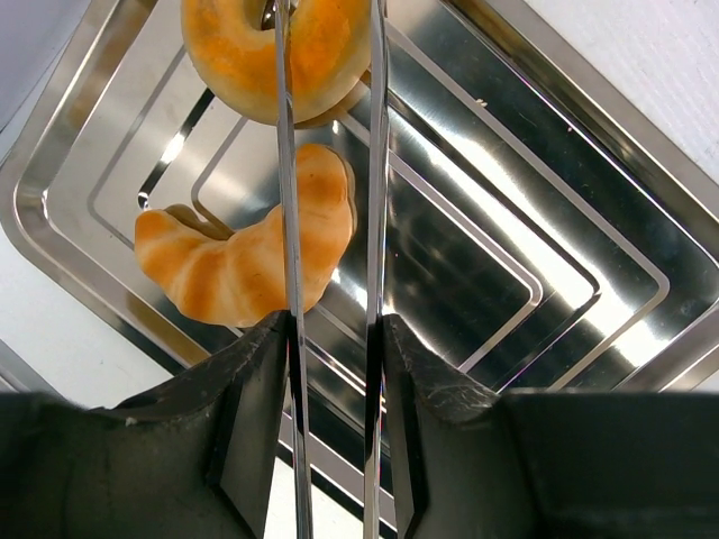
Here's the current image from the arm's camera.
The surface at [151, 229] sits 0.221 meters from the camera.
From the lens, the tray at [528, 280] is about 0.228 meters away.
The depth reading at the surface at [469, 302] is 0.235 meters.
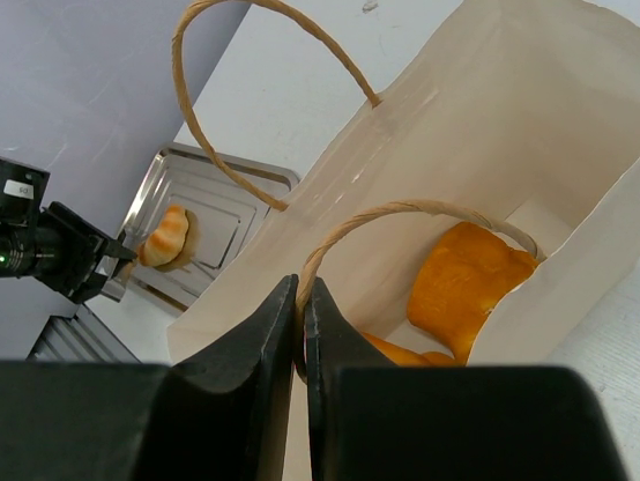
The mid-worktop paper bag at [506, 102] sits 0.300 meters from the camera.
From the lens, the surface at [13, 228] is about 0.450 meters away.
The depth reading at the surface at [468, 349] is 0.371 meters.
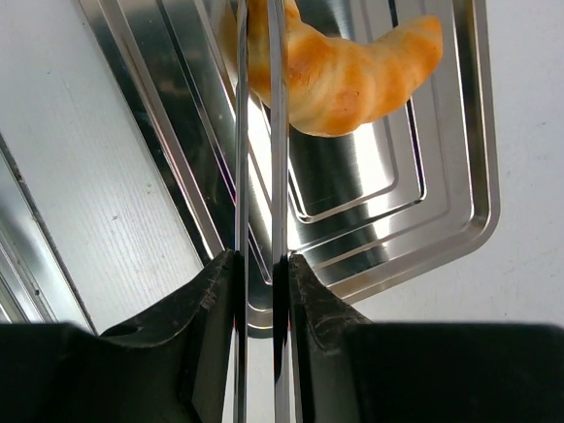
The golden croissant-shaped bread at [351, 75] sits 0.188 meters from the camera.
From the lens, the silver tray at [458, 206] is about 0.341 meters away.
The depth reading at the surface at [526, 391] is 0.030 meters.
